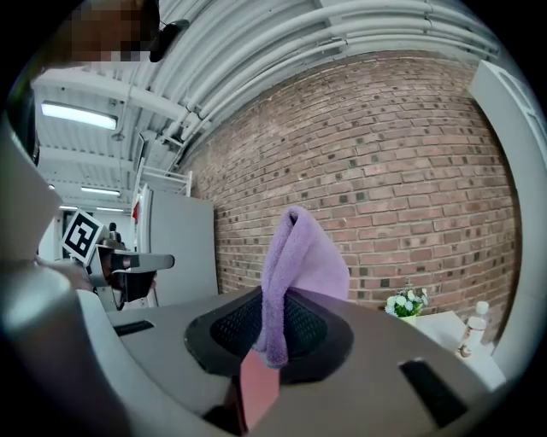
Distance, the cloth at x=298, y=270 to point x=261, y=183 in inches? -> The distance is about 32.6 inches.
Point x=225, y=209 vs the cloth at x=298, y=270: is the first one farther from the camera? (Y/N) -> Y
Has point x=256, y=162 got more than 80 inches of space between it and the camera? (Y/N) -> N
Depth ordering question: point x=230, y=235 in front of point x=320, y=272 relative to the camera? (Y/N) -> N
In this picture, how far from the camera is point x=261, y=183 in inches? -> 33.8 inches, roughly.
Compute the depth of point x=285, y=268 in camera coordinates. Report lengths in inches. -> Roughly 3.7 inches.
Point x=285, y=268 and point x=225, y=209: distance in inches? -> ~41.7 inches
